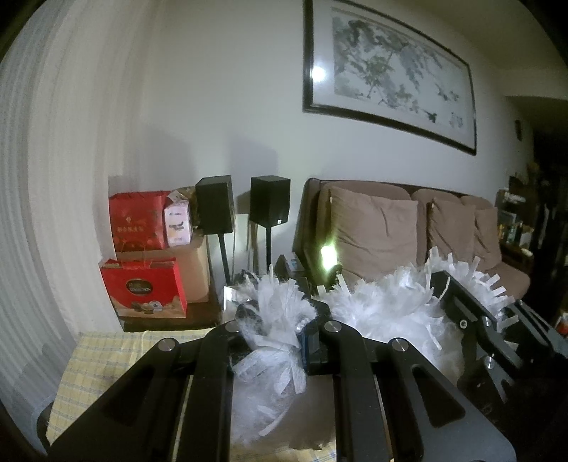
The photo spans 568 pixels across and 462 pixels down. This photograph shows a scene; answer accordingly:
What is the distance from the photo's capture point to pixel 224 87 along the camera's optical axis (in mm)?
962

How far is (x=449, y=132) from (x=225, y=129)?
65.62 inches

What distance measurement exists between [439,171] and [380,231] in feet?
2.980

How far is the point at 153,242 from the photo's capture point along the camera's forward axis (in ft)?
2.406

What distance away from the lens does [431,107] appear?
1.168 meters

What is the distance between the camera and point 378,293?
0.099m

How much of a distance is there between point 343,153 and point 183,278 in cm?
105.3

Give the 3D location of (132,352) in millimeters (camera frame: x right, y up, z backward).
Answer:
(-364, -299, -377)

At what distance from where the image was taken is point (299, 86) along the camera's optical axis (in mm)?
1028

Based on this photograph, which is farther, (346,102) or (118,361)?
(346,102)

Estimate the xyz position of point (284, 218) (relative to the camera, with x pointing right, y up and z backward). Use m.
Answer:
(0.010, 0.050, -1.068)

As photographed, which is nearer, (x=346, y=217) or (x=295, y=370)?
(x=295, y=370)

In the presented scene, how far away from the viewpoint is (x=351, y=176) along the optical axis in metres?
1.232

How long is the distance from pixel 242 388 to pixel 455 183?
2.017m

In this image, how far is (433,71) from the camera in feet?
3.539

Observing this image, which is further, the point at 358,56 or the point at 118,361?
the point at 358,56

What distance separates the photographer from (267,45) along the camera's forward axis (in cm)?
91.2

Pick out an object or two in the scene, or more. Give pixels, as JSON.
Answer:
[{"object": "desk", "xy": [106, 359]}]
